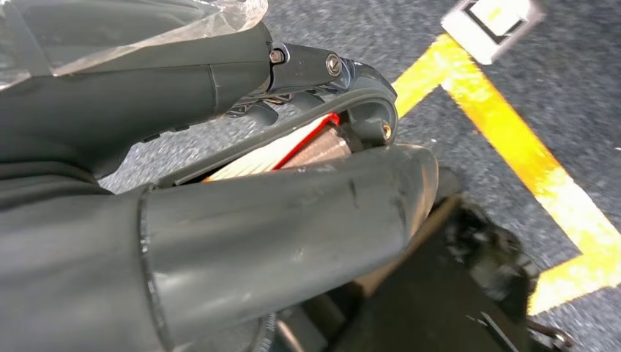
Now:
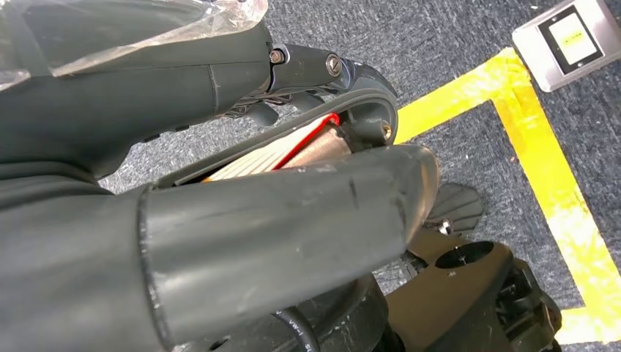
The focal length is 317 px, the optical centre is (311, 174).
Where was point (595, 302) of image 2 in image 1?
[590, 247]
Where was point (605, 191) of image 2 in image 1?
[567, 141]
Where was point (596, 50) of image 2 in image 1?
[519, 18]
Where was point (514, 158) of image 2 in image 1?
[476, 131]
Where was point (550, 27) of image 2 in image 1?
[471, 8]
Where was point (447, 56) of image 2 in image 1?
[391, 54]
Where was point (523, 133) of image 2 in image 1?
[477, 106]
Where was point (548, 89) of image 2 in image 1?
[487, 61]
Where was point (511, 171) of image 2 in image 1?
[477, 144]
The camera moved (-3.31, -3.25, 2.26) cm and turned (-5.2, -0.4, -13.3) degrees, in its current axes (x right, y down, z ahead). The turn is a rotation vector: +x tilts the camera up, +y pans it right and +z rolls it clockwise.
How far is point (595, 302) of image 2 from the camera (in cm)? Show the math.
Match in image 1: (590, 247)
Lens distortion: small
Corrected for the turn = (590, 247) rotated by (5.2, 0.4, 13.3) degrees = (566, 279)
Shift in x = 566 - 595 = -29 px
Pixels from centre = 566 - 311 = 255 px
Depth = (focal length * move right - pixels from centre * move ahead) / shift = (317 * (-3.31) - 255 * 2.26) / (-29) = (-1049.27 - 576.3) / (-29) = -1625.57 / (-29) = 56.1 cm
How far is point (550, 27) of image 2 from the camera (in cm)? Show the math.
Match in image 1: (471, 8)
Lens distortion: small
Corrected for the turn = (471, 8) rotated by (5.2, 0.4, 13.3) degrees = (521, 14)
Shift in x = 521 - 550 = -29 px
Pixels from centre = 521 - 311 = 210 px
Depth = (focal length * move right - pixels from centre * move ahead) / shift = (317 * (-3.31) - 210 * 2.26) / (-29) = (-1049.27 - 474.6) / (-29) = -1523.87 / (-29) = 52.5 cm
